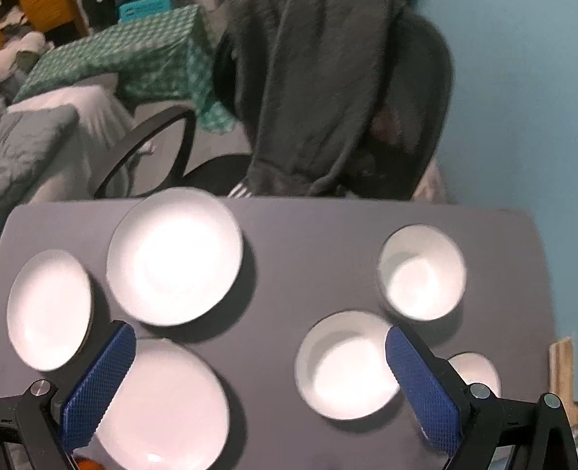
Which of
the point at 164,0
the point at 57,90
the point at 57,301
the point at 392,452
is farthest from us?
the point at 164,0

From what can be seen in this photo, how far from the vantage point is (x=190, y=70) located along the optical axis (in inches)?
47.42

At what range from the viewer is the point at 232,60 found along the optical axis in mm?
482

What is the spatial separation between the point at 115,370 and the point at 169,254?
0.278 metres

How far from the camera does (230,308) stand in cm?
33.3

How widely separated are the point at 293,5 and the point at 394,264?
0.411m

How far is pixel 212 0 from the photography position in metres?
1.765

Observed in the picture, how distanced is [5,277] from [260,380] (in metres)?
0.435

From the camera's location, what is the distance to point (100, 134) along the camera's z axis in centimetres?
91.9

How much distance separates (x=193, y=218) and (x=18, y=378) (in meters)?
0.361

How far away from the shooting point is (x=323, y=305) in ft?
1.112

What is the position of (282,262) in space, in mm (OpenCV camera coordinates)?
(-7, 33, 358)

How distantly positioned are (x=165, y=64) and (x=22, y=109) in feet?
2.341

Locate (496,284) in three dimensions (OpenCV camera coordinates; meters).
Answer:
(0.299, 0.067, 0.354)

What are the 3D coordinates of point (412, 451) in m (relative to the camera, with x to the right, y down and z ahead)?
(0.152, 0.250, 0.266)

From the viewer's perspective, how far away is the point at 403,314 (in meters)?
0.314

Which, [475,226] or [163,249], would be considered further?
[475,226]

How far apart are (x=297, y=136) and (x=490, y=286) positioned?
42.2 centimetres

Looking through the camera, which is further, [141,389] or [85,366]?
[141,389]

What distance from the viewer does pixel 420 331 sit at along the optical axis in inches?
12.91

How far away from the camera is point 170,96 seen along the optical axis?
136.9 cm

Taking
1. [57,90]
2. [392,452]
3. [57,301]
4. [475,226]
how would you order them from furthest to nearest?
1. [57,90]
2. [475,226]
3. [57,301]
4. [392,452]

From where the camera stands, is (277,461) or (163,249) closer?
(277,461)
